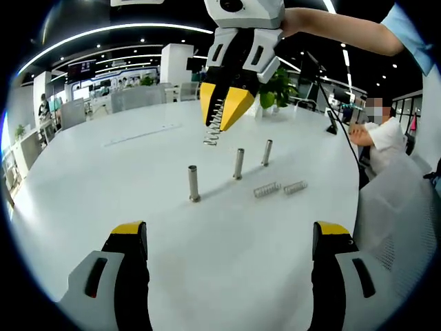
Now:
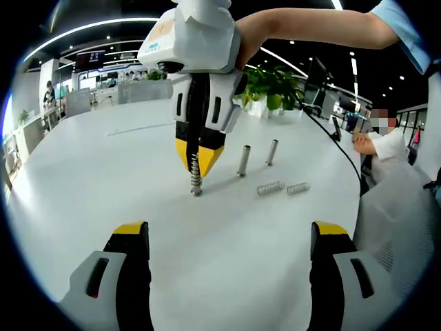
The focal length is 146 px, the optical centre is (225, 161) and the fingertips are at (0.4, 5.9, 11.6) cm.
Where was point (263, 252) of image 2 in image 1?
[262, 254]
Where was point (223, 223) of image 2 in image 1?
[222, 227]
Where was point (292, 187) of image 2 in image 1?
[289, 186]
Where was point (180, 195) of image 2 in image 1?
[178, 202]
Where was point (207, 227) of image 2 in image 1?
[206, 232]
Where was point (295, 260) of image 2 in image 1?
[297, 261]
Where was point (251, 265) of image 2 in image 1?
[250, 266]
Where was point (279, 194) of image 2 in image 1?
[276, 194]
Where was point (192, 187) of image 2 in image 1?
[190, 193]
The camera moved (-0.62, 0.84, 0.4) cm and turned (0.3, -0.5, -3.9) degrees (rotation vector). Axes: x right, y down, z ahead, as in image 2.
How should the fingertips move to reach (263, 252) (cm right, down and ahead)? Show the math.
In image 1: (262, 254)
Lens distortion: too large to triangulate
Depth by eye ≈ 13.8 cm
Right of the camera ≈ 4.2 cm
Down from the camera ≈ 10.3 cm
Offset = (right, down, depth) - fingertips = (4.2, 10.3, 13.8) - (0.4, 5.9, 11.6) = (3.8, 4.4, 2.2) cm
Would closing now pinch that exact spot? no
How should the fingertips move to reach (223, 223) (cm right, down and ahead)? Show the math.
In image 1: (222, 227)
Lens distortion: small
Without the rotation = (222, 227) rotated by (-0.3, 0.5, 3.9) degrees = (219, 228)
Shift in y = 228 - 223 = 5 px, too small to triangulate
Depth by eye ≈ 17.0 cm
Right of the camera ≈ -0.3 cm
Down from the camera ≈ 7.6 cm
Offset = (right, down, depth) - fingertips = (-0.3, 7.6, 17.0) - (0.4, 5.9, 11.6) = (-0.7, 1.7, 5.4) cm
Would closing now pinch that exact spot? no
